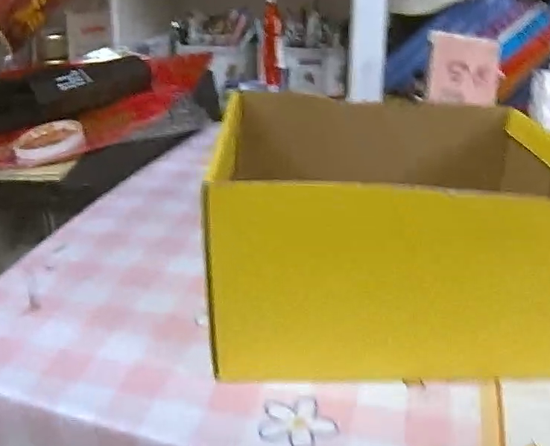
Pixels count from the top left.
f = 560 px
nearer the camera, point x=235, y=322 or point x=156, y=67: Point x=235, y=322
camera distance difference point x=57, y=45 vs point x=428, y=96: 36 centimeters
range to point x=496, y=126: 45 centimeters
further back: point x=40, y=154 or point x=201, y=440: Point x=40, y=154
